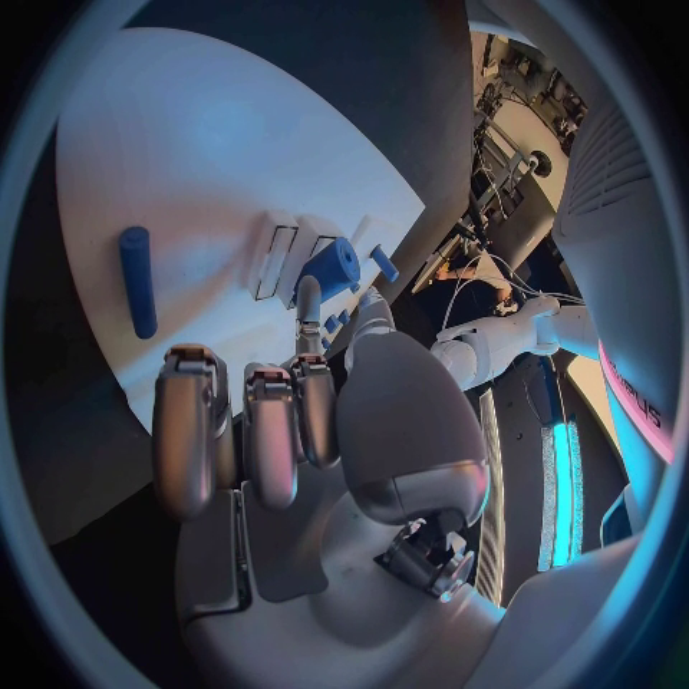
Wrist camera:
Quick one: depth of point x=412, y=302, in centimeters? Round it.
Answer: roughly 247cm
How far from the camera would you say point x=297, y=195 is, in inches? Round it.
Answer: roughly 4in
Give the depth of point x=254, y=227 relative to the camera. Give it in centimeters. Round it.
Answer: roughly 11cm
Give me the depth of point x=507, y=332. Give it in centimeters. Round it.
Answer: roughly 33cm
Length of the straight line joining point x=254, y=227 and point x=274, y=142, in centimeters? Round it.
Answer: roughly 4cm
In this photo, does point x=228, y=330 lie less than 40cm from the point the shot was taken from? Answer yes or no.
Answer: yes
